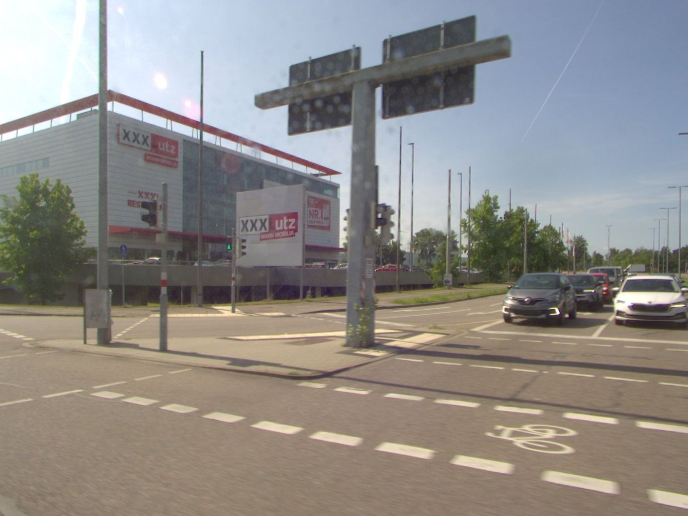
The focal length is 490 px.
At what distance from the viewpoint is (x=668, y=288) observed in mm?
16021

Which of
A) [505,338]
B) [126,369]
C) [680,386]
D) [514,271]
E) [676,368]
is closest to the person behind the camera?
[680,386]

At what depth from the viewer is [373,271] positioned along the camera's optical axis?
11.1m

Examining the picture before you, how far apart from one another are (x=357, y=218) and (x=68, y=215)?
84.4 ft

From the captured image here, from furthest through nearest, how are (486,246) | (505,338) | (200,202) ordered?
(486,246)
(200,202)
(505,338)

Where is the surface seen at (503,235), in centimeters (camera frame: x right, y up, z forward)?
(1806, 237, 5695)

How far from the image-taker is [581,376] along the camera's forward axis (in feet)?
26.1

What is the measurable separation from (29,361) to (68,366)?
1.07 metres

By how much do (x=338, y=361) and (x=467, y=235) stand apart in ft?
173

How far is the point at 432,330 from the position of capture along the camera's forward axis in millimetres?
14032

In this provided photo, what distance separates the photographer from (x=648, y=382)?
7564mm

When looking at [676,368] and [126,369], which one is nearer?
[126,369]

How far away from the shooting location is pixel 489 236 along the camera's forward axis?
189 ft

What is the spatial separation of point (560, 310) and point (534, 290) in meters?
1.04

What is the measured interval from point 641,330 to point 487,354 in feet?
22.7

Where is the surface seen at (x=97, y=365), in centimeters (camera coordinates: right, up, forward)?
(-447, -187, 853)

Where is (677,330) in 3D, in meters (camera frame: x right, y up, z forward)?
(9.35, -1.97, 14.32)

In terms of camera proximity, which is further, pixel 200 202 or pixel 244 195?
pixel 244 195

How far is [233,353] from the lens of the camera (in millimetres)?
9798

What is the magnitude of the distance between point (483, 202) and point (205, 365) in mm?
54983

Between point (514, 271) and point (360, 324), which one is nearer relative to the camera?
point (360, 324)

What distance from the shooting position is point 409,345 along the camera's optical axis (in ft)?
37.1

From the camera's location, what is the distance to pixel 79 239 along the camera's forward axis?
1270 inches
